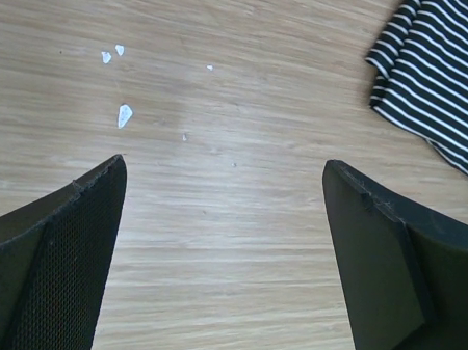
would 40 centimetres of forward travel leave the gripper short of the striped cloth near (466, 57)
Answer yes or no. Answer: No
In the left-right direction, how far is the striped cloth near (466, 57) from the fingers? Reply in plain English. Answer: The horizontal offset in the image from the tool tip to the striped cloth near (466, 57) is 222 millimetres right.
